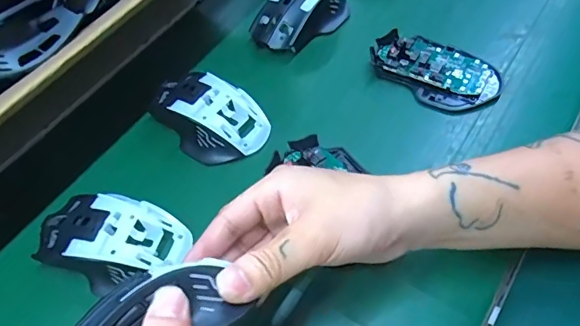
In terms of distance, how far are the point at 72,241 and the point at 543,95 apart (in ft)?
1.326

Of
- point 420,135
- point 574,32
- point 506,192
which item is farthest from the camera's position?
point 574,32

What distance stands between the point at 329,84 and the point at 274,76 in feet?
0.183

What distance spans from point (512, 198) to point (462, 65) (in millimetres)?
192

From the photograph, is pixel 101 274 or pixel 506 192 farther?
pixel 101 274

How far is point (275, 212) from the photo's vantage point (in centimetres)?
28.1

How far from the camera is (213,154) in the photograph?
0.401 metres

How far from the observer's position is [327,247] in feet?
0.806

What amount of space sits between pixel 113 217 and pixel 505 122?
32.6 centimetres

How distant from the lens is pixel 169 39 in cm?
58.7

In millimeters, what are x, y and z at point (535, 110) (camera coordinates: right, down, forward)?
(213, -46, 412)

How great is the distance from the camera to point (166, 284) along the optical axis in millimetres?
226

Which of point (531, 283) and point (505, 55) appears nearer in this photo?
point (531, 283)

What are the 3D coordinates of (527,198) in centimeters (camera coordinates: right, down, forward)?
(13.8, 2.1, 27.6)

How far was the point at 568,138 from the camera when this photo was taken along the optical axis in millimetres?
298

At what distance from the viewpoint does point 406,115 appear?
0.420 metres

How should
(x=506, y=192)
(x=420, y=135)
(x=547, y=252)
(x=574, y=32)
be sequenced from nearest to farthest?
(x=506, y=192), (x=547, y=252), (x=420, y=135), (x=574, y=32)

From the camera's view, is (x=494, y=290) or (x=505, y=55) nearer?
(x=494, y=290)

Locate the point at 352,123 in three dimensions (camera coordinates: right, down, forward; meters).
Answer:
(0.056, -0.036, 0.426)

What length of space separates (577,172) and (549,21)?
9.96 inches

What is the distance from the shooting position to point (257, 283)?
23.5 centimetres

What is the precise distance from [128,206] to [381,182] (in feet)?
0.625

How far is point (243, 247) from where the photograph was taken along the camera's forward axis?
30.2 centimetres
